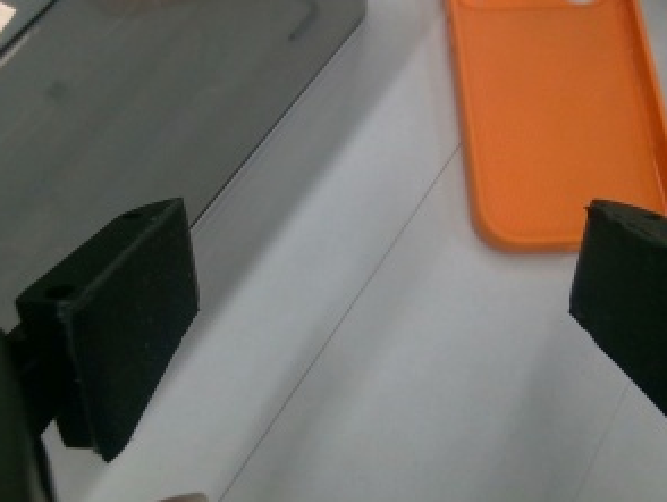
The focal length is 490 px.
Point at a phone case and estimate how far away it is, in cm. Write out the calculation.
Position in the image: (556, 112)
Edge pixels: (461, 131), (663, 105)
Size in the image = √((663 − 461)² + (131 − 105)²) = 204 px
Actual size ≈ 7.9 cm
Distance = focal length × actual size ÷ size in the image = 490 × 7.9 ÷ 204 = 19.0 cm
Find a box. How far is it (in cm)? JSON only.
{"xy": [98, 123], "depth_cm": 18.8}
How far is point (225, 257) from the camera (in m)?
0.17
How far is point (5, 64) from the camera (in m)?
0.20
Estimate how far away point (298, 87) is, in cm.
19.2
